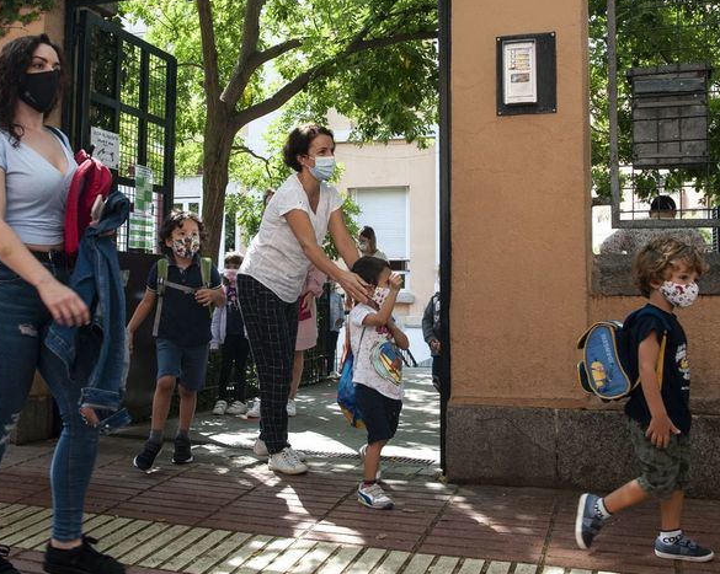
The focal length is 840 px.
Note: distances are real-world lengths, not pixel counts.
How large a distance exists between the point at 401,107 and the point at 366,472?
304 inches

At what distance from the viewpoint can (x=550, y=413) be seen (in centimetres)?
479

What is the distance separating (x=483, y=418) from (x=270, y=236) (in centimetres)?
166

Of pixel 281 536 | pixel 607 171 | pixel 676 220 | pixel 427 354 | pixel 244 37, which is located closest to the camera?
pixel 281 536

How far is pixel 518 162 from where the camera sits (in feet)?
16.3

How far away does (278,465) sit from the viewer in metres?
5.12

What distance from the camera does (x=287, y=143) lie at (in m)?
5.11

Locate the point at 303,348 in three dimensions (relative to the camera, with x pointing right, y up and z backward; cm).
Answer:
(-49, -54, -731)

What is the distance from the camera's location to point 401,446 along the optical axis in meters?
6.27

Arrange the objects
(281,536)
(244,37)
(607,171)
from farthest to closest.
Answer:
(244,37)
(607,171)
(281,536)

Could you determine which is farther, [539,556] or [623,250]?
[623,250]

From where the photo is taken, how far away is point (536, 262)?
16.1ft

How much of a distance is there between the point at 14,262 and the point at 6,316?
28 centimetres

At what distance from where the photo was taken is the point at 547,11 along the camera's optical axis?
494 centimetres

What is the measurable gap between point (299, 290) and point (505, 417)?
1.45 metres

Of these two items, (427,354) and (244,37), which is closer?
(244,37)

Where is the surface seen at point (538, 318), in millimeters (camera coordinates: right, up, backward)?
(1049, -188, -4896)

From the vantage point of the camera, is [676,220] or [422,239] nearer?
[676,220]

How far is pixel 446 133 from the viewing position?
518 centimetres

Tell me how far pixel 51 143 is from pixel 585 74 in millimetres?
3089

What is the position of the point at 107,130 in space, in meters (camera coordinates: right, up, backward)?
(-1.95, 1.21, -6.47)

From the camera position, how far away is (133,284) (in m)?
6.50

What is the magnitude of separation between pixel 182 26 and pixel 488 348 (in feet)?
38.2
